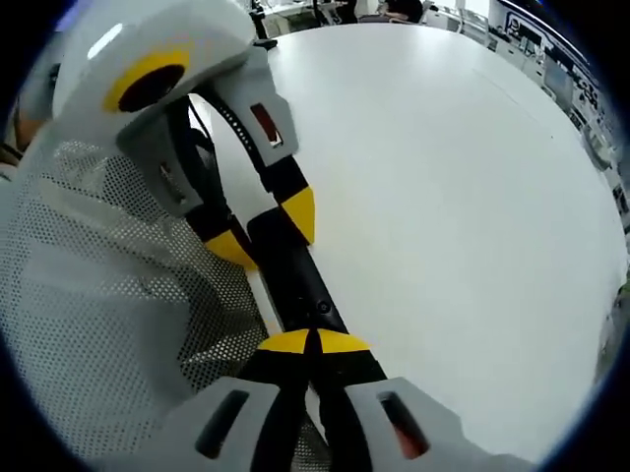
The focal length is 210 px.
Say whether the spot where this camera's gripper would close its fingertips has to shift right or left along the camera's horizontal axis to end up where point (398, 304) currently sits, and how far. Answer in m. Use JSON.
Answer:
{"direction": "right", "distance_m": 0.051}

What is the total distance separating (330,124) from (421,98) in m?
0.147

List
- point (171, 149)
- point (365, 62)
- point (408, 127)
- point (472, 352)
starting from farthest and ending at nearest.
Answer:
point (365, 62), point (408, 127), point (472, 352), point (171, 149)

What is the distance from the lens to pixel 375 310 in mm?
137

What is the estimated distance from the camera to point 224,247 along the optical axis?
12.9 cm

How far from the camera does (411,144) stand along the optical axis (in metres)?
0.184

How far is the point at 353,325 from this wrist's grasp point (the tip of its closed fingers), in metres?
0.021

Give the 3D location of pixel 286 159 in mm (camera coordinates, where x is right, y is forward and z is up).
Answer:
(-15, 111, 43)

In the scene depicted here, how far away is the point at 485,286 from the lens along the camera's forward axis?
124 millimetres

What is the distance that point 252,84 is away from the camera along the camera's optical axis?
0.257 feet

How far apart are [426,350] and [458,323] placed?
0.108 ft

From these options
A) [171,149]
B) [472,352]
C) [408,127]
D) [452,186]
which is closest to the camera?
[171,149]

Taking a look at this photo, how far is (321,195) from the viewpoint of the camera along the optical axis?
178mm

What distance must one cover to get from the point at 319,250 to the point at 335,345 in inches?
3.35

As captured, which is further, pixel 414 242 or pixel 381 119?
pixel 381 119

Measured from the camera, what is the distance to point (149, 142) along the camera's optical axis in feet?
0.241

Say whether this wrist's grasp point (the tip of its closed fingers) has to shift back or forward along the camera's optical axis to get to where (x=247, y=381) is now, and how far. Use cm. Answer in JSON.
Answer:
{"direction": "back", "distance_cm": 7.4}

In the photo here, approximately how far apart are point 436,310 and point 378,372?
96mm

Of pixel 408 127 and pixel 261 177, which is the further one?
pixel 408 127

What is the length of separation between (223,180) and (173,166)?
0.118m

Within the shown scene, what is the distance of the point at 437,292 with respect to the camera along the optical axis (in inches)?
5.21

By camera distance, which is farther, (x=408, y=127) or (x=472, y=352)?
(x=408, y=127)

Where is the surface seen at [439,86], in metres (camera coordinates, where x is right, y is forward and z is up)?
(0.207, 0.223, 0.246)

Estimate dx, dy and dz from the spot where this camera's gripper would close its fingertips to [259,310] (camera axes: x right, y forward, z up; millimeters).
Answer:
(-52, 19, -1)

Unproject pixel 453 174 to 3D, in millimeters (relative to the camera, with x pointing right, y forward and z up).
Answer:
(139, 164, 61)

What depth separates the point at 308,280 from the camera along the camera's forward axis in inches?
5.50

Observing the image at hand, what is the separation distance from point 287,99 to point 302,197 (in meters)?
0.209
